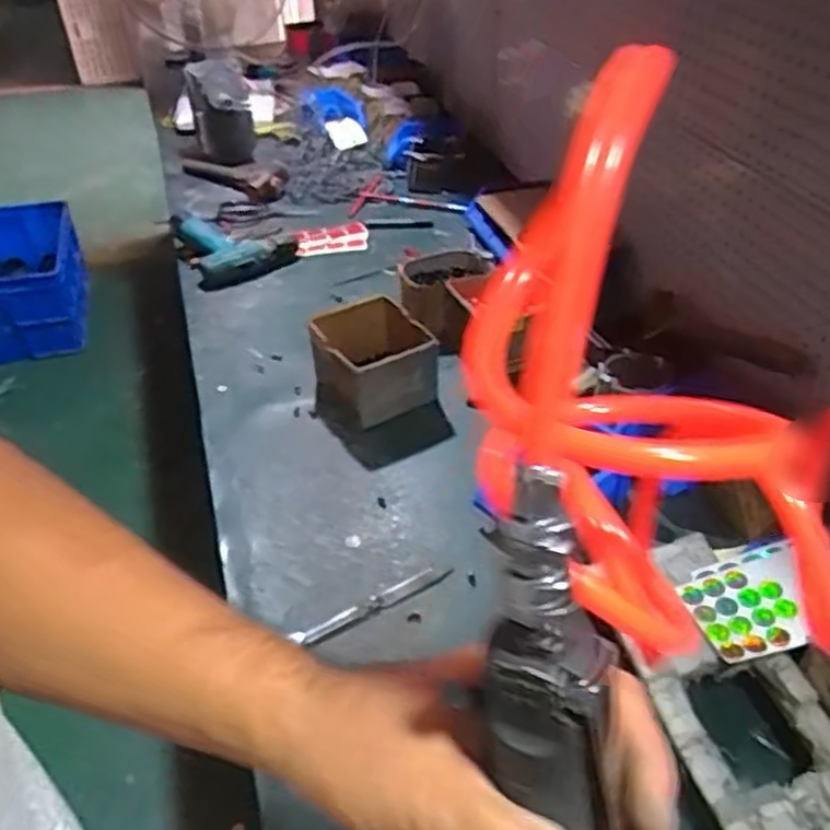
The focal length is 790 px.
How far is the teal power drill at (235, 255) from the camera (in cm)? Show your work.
Edges: (172, 232), (297, 259)
Actual size ≈ 24.0 cm
Apparent size = √((297 - 172)² + (259 - 232)²) = 128 px
Distance from the camera = focal length × actual size / apparent size = 790 × 24.0 / 128 = 148.1 cm
